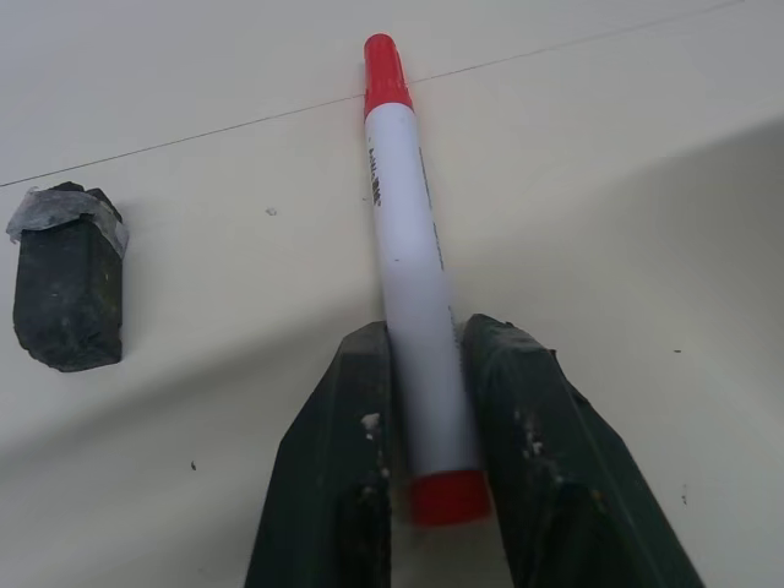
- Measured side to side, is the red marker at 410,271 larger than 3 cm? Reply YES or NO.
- NO
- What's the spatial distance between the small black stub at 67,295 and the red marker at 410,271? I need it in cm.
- 6.7 cm
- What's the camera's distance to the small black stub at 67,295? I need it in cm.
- 9.2 cm
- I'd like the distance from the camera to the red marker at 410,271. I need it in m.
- 0.104 m
